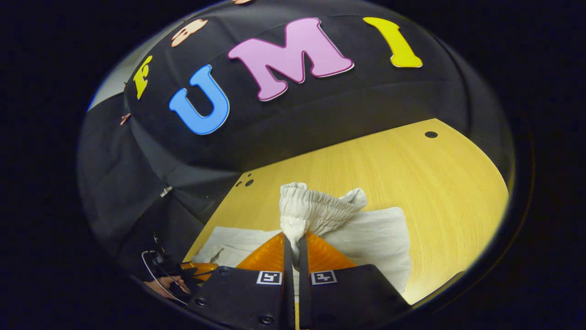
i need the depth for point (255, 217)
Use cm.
About 43.8 centimeters
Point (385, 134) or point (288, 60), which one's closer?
Point (288, 60)
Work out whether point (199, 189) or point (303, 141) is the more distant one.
Point (199, 189)
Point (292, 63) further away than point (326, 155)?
No
